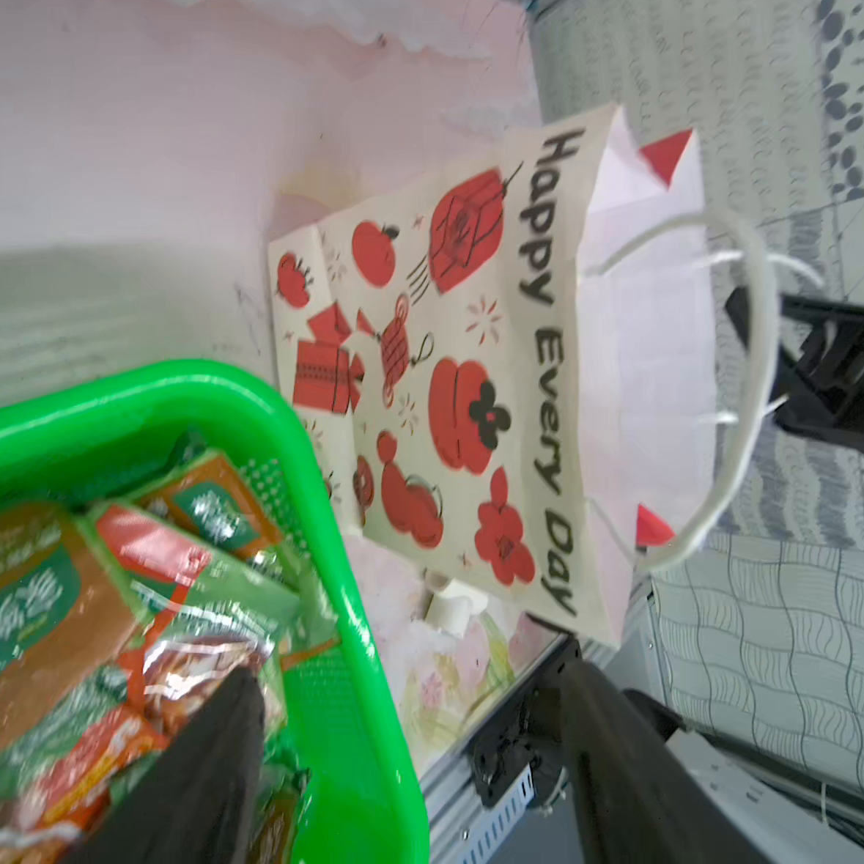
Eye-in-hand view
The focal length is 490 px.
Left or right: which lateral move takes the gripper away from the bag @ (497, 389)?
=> left
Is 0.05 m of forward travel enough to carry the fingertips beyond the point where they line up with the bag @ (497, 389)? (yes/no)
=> no
